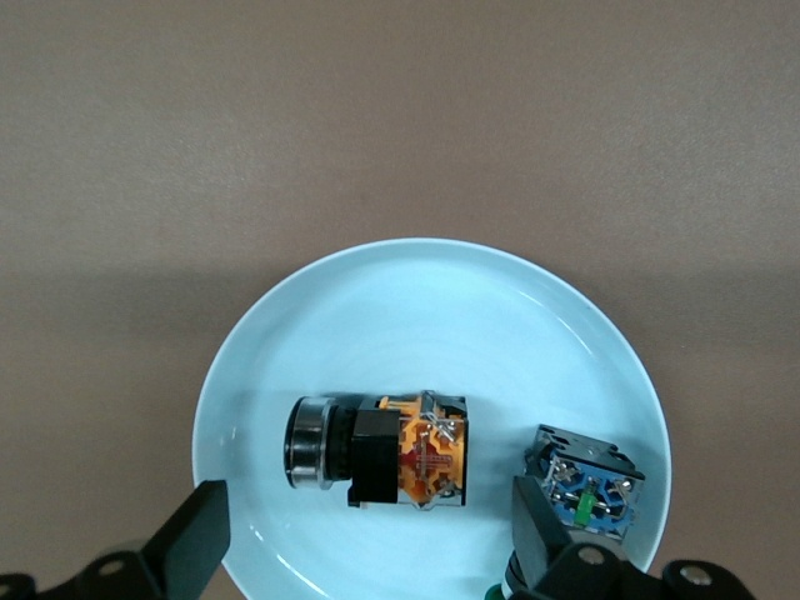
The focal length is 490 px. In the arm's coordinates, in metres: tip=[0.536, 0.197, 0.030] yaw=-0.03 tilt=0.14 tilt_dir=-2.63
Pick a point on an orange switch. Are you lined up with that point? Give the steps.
Orange switch: at (381, 449)
Going straight down, the gripper lands at: (379, 471)
Error right in the image ≈ 0.001 m
Error up in the image ≈ 0.009 m
Image right, in the arm's axes = (cos(yaw), sin(yaw)) = (cos(-0.03), sin(-0.03)) = (1.000, -0.030)
Image up, in the arm's axes = (-sin(yaw), cos(yaw)) = (0.030, 1.000)
Move = error right × image right + error up × image up = 0.001 × (1.000, -0.030) + 0.009 × (0.030, 1.000) = (0.001, 0.009) m
Goal = tip + move = (0.536, 0.197) + (0.001, 0.009) = (0.537, 0.206) m
Length of the move = √(0.001² + 0.009²) = 0.009 m
Lined up (within 0.02 m)? 0.009 < 0.02, so yes
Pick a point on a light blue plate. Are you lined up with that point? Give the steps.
Light blue plate: at (374, 269)
Going straight down, the gripper lands at: (379, 471)
Error right in the image ≈ -0.004 m
Error up in the image ≈ 0.072 m
Image right, in the arm's axes = (cos(yaw), sin(yaw)) = (cos(-0.03), sin(-0.03)) = (1.000, -0.030)
Image up, in the arm's axes = (-sin(yaw), cos(yaw)) = (0.030, 1.000)
Move = error right × image right + error up × image up = -0.004 × (1.000, -0.030) + 0.072 × (0.030, 1.000) = (-0.002, 0.072) m
Goal = tip + move = (0.536, 0.197) + (-0.002, 0.072) = (0.534, 0.269) m
Length of the move = √((-0.002)² + 0.072²) = 0.072 m
Lined up (within 0.02 m)? 0.072 ≥ 0.02, so no
